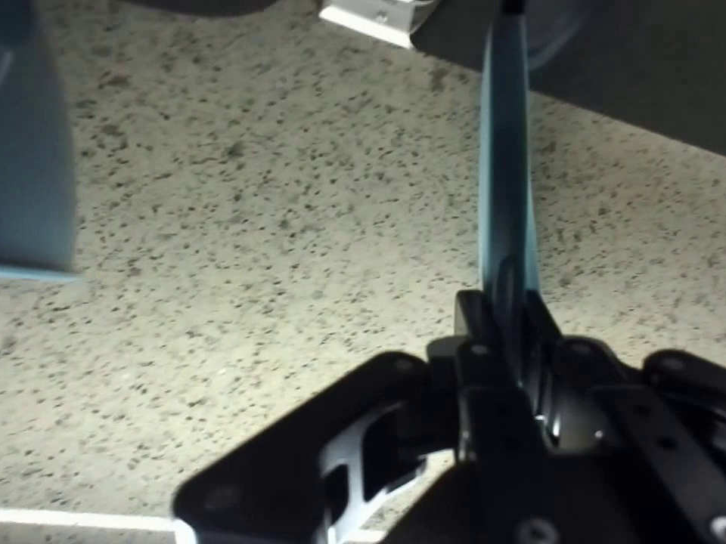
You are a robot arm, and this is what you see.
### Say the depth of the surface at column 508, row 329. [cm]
I'd say 15.1 cm.

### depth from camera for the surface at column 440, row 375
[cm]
I'd estimate 12.4 cm.

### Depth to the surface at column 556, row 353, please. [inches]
Its depth is about 5.1 in.

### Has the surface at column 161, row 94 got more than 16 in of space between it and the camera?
no

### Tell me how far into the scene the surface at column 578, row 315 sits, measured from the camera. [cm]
38.3 cm from the camera.

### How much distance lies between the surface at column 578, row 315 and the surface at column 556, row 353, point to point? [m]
approx 0.277 m

